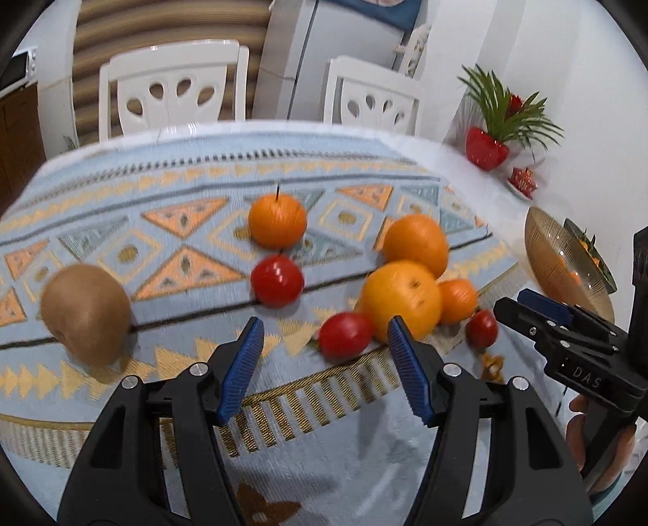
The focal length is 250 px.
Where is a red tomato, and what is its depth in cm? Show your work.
Location: (275, 278)
Endpoints: (265, 258), (288, 304)
Size in pixels = √((288 - 265)² + (304 - 258)²) = 51 px
Physical size ≈ 3.1 cm
Distance = focal length · physical size / size in pixels = 250 · 3.1 / 51 = 15.2 cm
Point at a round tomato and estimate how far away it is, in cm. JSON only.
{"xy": [482, 325], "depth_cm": 16.7}
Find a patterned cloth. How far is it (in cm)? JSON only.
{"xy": [325, 442], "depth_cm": 10.9}
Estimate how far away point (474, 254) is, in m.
0.264
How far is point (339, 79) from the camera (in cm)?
52.0
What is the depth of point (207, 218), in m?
0.195
